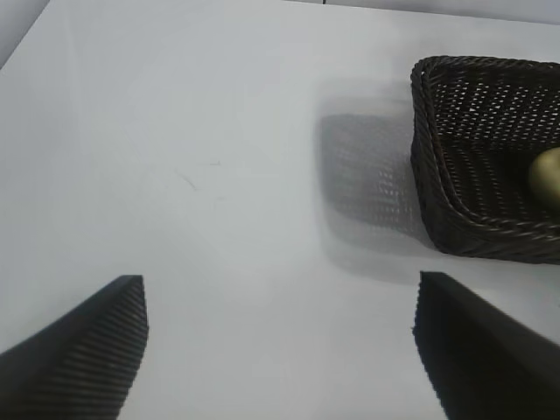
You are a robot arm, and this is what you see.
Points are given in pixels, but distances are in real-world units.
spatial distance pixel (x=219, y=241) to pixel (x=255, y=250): 34 mm.
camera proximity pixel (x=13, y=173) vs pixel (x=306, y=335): Pixel (x=306, y=335).
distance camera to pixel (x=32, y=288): 362 mm.
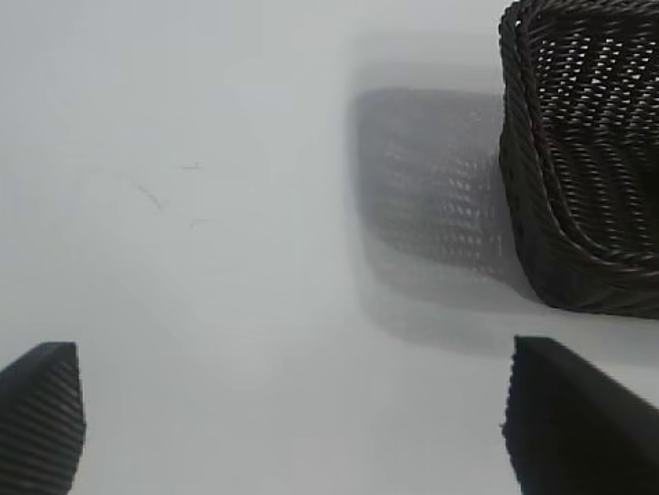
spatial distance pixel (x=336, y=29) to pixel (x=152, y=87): 154 mm.
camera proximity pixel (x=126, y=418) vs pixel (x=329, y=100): Pixel (x=126, y=418).
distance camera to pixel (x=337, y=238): 435 mm.
